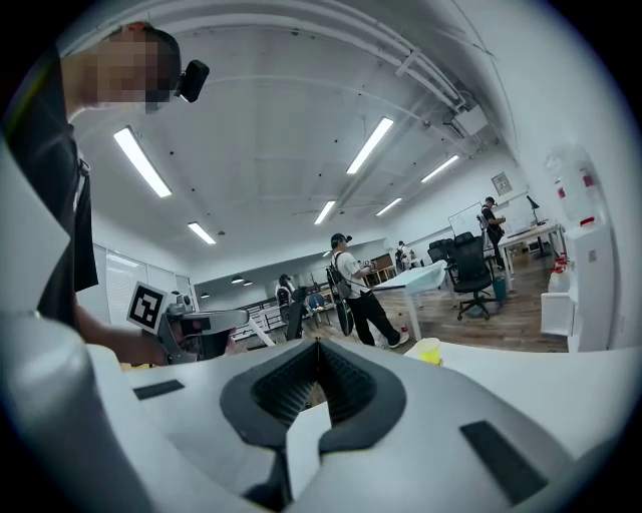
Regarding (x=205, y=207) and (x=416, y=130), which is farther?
(x=205, y=207)

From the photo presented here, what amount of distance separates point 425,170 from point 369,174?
2.15 meters

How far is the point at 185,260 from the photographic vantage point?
12.060ft

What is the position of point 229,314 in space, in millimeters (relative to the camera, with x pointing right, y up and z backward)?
(-154, -90, -223)

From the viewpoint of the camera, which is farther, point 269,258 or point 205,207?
point 269,258

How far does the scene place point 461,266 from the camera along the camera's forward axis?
1729 millimetres

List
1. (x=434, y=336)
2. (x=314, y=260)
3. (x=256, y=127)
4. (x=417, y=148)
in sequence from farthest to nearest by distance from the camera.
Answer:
(x=314, y=260) > (x=417, y=148) > (x=256, y=127) > (x=434, y=336)

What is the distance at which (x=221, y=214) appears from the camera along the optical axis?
3.66 metres

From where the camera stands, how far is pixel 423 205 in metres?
4.56

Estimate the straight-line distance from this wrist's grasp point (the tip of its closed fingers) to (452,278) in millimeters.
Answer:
2491

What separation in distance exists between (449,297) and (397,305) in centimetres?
117.2

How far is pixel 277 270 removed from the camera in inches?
226.87

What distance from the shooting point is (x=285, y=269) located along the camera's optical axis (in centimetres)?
576.4

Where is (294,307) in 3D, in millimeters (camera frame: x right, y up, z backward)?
(-278, -477, -1497)

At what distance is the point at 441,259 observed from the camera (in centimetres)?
347.9

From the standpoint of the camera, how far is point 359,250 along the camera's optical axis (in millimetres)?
5615

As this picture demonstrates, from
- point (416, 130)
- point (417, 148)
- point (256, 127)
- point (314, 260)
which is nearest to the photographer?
point (256, 127)

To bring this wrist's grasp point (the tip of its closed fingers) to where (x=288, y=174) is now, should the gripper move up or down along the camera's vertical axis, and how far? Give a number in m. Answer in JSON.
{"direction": "up", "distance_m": 2.021}

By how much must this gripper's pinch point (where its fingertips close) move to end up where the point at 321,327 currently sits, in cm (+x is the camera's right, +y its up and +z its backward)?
(0.1, -160.0, -346.7)

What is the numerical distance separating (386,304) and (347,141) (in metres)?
3.87

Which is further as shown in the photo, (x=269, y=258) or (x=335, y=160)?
(x=269, y=258)

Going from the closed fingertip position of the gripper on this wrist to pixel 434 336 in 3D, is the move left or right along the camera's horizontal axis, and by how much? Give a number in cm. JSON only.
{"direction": "right", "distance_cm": 141.2}

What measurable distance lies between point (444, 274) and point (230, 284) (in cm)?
648.9

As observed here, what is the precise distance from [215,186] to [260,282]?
381.0cm

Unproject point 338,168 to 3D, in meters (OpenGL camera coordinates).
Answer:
(0.413, 2.254, -3.387)

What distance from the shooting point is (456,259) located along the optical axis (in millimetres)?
1815

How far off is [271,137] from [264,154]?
15.32 inches
